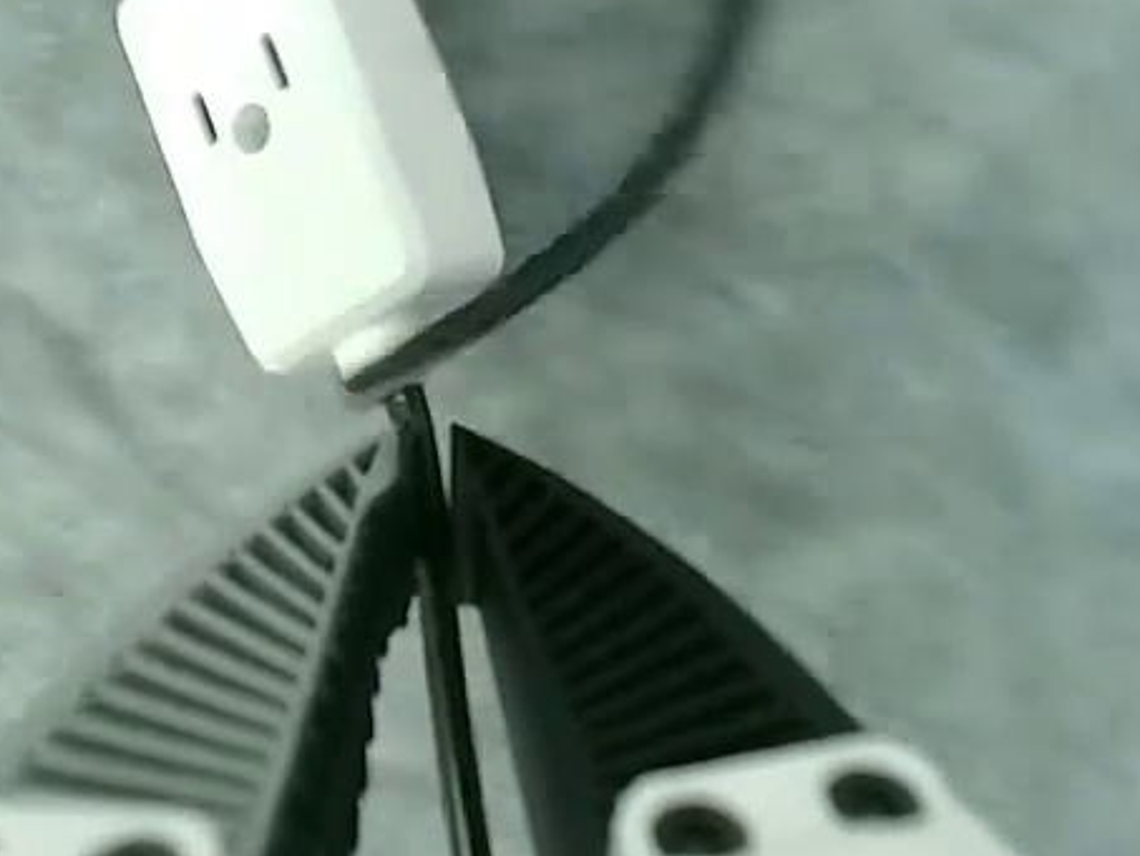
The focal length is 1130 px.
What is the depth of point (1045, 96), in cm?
14.8
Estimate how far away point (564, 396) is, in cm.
15.5
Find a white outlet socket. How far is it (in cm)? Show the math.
Location: (308, 127)
Edge pixels: (174, 180), (444, 68)
Span in the image = √((444 - 174)² + (180 - 68)²) = 292 px
True span ≈ 3.4 cm
Distance = focal length · true span / span in the image = 1130 · 3.4 / 292 = 13.2 cm
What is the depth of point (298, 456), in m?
0.157
